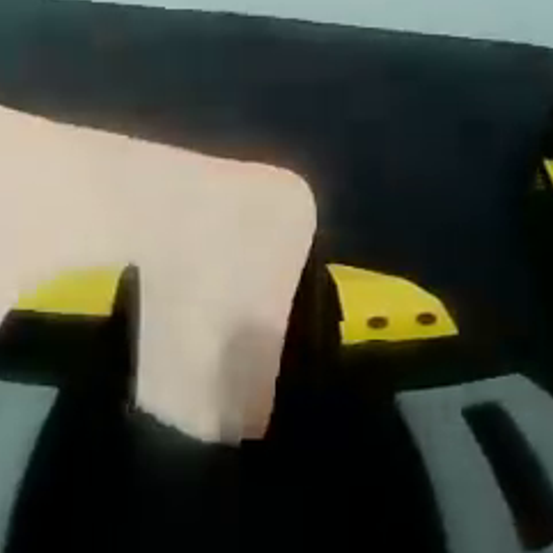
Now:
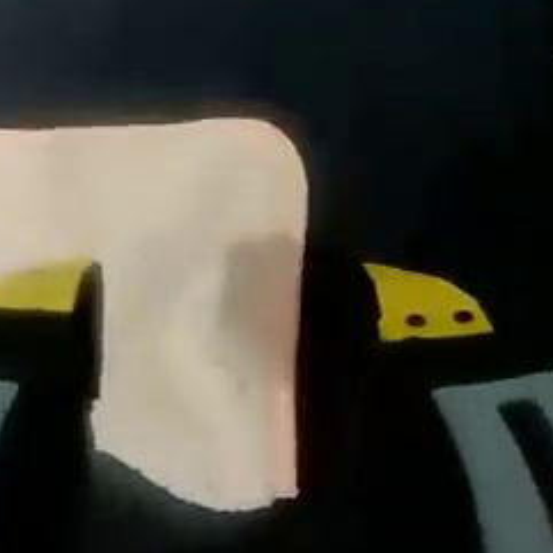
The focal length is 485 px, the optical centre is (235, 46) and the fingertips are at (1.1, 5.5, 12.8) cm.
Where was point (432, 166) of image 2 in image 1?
[414, 232]
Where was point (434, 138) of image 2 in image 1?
[420, 215]
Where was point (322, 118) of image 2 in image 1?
[334, 183]
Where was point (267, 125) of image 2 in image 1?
[293, 177]
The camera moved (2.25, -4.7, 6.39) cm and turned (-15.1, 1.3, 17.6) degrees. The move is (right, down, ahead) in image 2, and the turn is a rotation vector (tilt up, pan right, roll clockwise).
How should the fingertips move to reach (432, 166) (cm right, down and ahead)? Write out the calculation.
In image 1: (414, 232)
Lens distortion: large, but it has little effect on this depth
Corrected for the turn = (414, 232) rotated by (15.1, -1.3, -17.6) degrees = (420, 41)
Disparity in y = 41 - 166 = -125 px
Pixels from centre = 41 - 46 = -5 px
Depth = (focal length · move down - pixels from centre · move ahead) / disparity = (485 · (-4.7) - (-5) · 6.39) / (-125) = (-2279.5 - (-31.95)) / (-125) = -2247.55 / (-125) = 18.0 cm
Right of the camera ≈ 7.9 cm
Down from the camera ≈ 4.8 cm
Offset = (right, down, depth) - fingertips = (7.9, 4.8, 18.0) - (1.1, 5.5, 12.8) = (6.8, -0.7, 5.2) cm
Is that point where the fingertips would close? no
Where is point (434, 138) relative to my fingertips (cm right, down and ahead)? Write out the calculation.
In image 1: (420, 215)
Lens distortion: large, but it has little effect on this depth
Corrected for the turn = (420, 215) rotated by (15.1, -1.3, -17.6) degrees = (422, 24)
Disparity in y = 24 - 138 = -114 px
Pixels from centre = 24 - 46 = -22 px
Depth = (focal length · move down - pixels from centre · move ahead) / disparity = (485 · (-4.7) - (-22) · 6.39) / (-114) = (-2279.5 - (-140.58)) / (-114) = -2138.92 / (-114) = 18.8 cm
Right of the camera ≈ 8.3 cm
Down from the camera ≈ 3.9 cm
Offset = (right, down, depth) - fingertips = (8.3, 3.9, 18.8) - (1.1, 5.5, 12.8) = (7.2, -1.6, 6.0) cm
Is that point where the fingertips would close? no
